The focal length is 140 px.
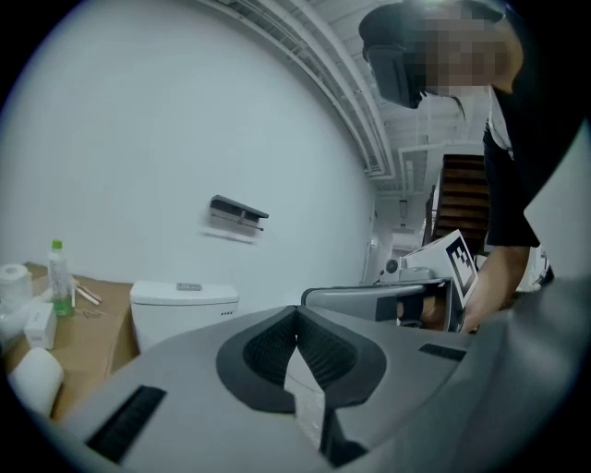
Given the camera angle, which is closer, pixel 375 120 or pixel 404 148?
pixel 375 120

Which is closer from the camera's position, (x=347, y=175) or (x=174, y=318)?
(x=174, y=318)

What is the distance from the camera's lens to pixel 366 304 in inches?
3.72

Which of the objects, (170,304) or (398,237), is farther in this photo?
(398,237)

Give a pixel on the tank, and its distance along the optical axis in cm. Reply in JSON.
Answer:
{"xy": [182, 306], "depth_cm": 32.6}

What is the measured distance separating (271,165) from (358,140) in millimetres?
1571

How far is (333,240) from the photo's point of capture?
58.36 inches

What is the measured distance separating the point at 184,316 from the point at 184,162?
2.005ft

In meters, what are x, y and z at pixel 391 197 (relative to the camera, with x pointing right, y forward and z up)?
(2.454, 3.064, 1.011)

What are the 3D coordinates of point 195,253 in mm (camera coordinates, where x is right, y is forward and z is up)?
(-449, 556, -76)

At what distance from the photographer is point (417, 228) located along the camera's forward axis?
3.23m

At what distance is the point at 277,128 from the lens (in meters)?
0.82

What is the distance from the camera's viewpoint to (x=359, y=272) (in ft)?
7.63

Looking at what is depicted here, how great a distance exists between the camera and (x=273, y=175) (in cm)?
84.2

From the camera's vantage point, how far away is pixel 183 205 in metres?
0.50

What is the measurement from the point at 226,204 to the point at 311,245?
0.77 m

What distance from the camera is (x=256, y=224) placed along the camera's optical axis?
2.578ft

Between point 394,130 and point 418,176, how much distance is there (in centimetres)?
129.4
